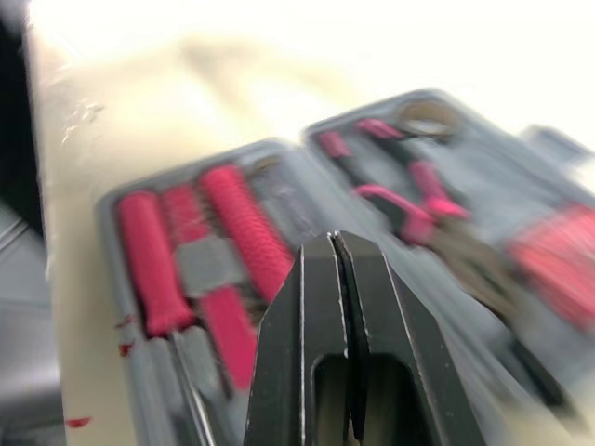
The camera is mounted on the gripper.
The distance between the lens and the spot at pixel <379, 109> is twenty-six centimetres.
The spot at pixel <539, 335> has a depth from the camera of fifteen centimetres.
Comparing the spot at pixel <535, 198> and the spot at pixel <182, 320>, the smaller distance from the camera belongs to the spot at pixel <182, 320>.
